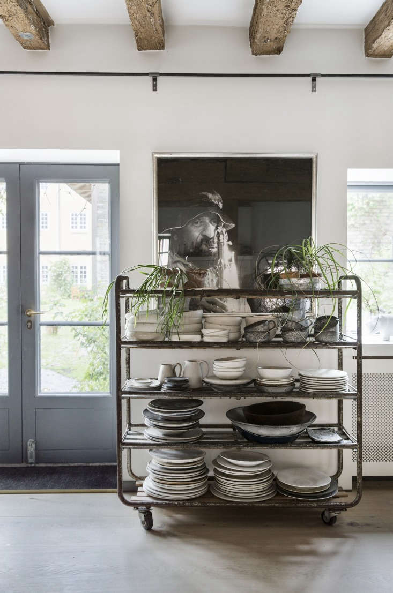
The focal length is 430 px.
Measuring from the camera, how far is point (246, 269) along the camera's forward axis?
2.42 metres

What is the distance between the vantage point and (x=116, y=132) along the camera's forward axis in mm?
2418

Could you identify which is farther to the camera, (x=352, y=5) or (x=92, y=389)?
(x=92, y=389)

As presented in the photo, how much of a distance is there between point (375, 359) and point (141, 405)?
1382 mm

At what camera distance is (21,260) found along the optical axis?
9.04ft

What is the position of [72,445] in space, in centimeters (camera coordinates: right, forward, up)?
(-80, 279, -96)

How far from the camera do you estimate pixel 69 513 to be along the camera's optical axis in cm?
222

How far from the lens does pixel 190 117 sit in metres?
2.42

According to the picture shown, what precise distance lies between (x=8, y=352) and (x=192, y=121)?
1811 millimetres

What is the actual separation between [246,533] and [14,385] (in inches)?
66.0

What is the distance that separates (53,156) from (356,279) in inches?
72.5

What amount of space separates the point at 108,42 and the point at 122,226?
102 centimetres

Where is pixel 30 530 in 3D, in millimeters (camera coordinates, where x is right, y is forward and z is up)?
(-795, 2078, -1122)

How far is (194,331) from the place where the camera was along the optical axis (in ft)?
6.91

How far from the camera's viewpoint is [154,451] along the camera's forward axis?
7.14 ft

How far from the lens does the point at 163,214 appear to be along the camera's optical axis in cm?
241

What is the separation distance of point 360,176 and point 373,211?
31 centimetres

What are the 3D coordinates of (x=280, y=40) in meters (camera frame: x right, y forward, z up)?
(0.44, 2.26, 1.34)

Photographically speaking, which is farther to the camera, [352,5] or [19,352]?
[19,352]

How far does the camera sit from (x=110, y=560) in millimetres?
1839

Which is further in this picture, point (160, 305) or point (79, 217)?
point (79, 217)
